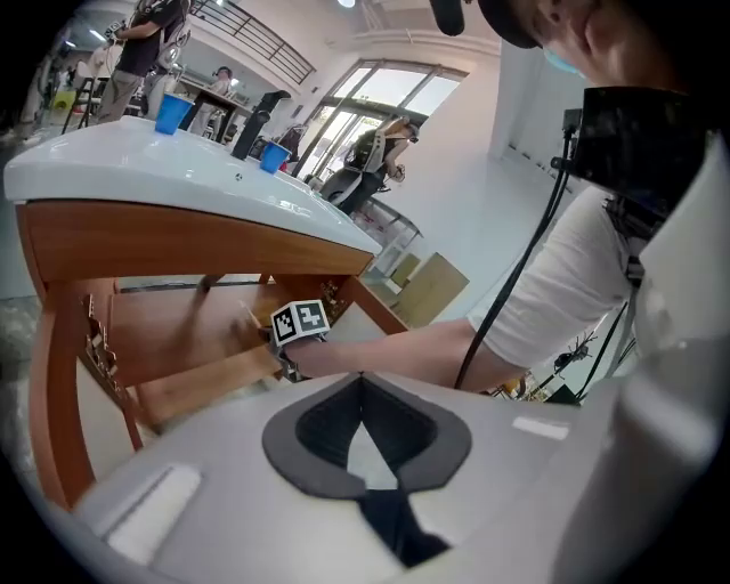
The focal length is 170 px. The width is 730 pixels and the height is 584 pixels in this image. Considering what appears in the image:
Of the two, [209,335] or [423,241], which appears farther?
[423,241]

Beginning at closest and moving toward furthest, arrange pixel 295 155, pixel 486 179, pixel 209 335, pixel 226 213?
pixel 226 213
pixel 209 335
pixel 486 179
pixel 295 155

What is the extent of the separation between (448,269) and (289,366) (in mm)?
2292

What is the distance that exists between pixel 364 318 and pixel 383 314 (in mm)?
58

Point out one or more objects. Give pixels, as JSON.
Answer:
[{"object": "counter", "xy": [172, 172]}]

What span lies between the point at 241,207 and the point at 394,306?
2.094 metres

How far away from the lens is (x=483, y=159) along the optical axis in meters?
1.743

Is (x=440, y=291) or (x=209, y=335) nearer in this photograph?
(x=209, y=335)

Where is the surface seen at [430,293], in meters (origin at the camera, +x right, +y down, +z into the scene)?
(0.935, 0.057, 2.272)

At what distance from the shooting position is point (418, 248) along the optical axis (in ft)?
7.523

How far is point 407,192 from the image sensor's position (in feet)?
7.413

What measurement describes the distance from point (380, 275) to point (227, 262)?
6.966 ft

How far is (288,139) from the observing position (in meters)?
3.160

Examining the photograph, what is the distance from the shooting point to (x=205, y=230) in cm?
12.7

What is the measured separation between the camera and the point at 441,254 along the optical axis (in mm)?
2166

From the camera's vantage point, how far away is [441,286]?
7.218 ft

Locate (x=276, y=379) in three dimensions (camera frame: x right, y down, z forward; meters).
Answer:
(-0.407, 0.426, 0.711)

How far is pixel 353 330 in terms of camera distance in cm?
48.6
